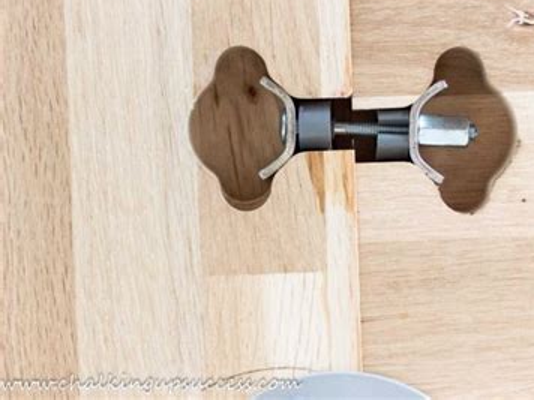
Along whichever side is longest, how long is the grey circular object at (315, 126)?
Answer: 1.8 cm.
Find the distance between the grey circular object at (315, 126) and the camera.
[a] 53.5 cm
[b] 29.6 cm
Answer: a
